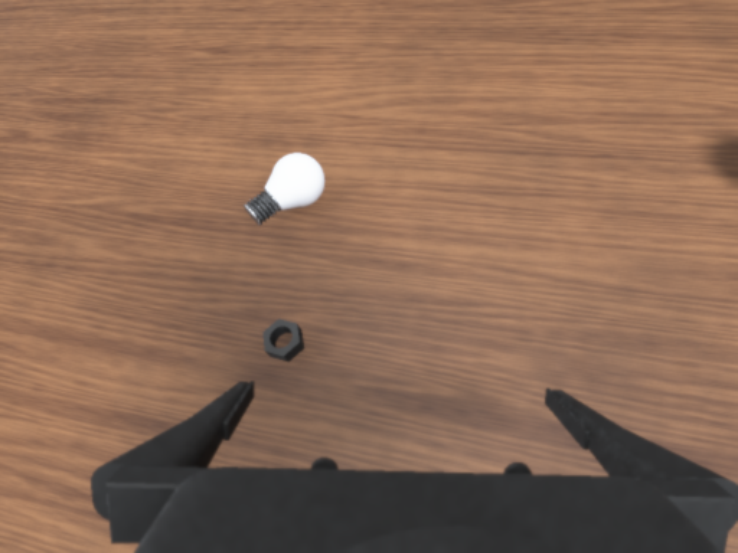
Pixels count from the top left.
As the crow flies, the nut @ 277,333 to the bulb @ 289,187 is seven centimetres.
The distance of point 98,537 from point 358,349 is about thirteen centimetres.
The Euclidean distance from point 510,425 to point 427,259 measures eight centimetres.
The estimated depth of the nut @ 277,333 from the camera is twenty-one centimetres.
In camera coordinates, point 6,356 has a depth of twenty-three centimetres.
Looking through the camera, the bulb @ 289,187 is about twenty-two centimetres away.
